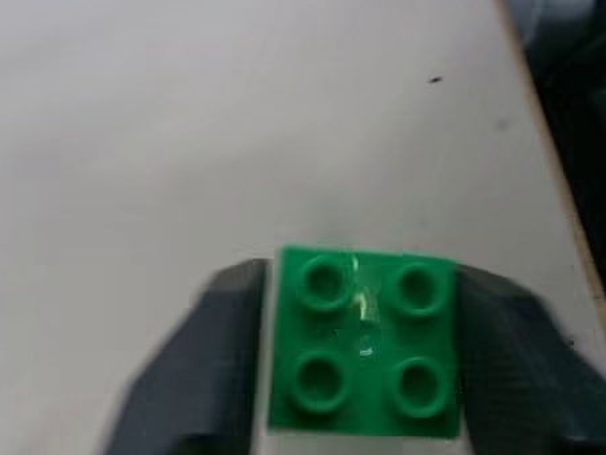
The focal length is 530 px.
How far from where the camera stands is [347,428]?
0.277ft

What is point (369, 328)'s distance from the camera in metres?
0.089

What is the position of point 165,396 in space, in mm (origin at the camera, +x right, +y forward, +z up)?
(-17, 65, -21)

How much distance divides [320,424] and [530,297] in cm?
3.9

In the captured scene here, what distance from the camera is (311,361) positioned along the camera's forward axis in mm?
86

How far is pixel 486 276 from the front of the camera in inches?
3.47

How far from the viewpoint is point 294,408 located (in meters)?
0.086

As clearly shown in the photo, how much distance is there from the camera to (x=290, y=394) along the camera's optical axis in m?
0.085

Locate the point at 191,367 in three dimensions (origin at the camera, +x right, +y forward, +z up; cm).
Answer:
(-1.4, 6.7, -1.8)

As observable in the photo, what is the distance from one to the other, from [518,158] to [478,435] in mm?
76

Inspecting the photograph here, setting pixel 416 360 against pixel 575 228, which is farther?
pixel 575 228

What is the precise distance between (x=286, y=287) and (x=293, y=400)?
0.063 ft

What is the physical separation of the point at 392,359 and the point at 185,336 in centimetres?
3.6

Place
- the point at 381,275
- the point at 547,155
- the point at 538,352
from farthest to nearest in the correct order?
the point at 547,155 > the point at 381,275 > the point at 538,352

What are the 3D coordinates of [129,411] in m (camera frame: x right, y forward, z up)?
(-0.021, 0.064, -0.023)

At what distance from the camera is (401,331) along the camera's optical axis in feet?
0.293

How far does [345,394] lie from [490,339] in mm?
24

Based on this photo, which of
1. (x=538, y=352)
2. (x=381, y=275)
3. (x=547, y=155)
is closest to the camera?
(x=538, y=352)

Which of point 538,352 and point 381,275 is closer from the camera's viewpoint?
point 538,352

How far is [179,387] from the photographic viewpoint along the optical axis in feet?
0.214

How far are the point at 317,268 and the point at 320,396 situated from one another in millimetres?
22

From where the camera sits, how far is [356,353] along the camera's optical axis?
0.087m

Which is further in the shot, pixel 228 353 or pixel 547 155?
pixel 547 155
